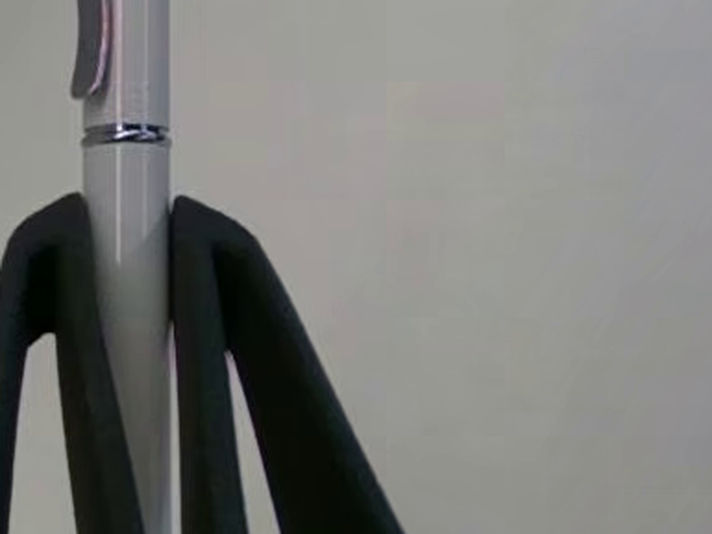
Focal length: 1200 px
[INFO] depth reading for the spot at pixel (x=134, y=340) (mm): 121
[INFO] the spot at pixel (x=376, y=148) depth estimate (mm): 338
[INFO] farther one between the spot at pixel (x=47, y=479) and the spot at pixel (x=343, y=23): spot at pixel (x=343, y=23)
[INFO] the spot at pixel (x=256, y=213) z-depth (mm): 327
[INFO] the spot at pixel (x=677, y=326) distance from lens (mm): 314
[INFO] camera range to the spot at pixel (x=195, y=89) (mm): 347
